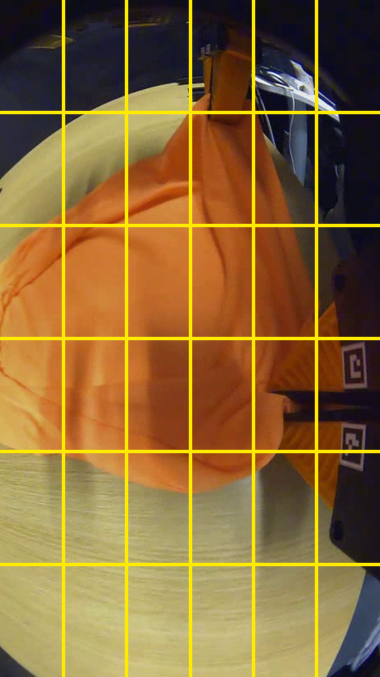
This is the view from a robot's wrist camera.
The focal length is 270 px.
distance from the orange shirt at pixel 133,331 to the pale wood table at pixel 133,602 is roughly 222 millimetres
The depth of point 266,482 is 144 millimetres.
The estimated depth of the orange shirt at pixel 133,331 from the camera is 188 millimetres.
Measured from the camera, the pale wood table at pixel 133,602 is 124 millimetres away.
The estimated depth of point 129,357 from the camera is 183 millimetres.
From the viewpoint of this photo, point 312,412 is 99 millimetres away.
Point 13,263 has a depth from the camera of 262 millimetres.
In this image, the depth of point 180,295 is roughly 188 millimetres.
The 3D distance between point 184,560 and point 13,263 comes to 390 millimetres.
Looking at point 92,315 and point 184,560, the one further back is point 92,315.
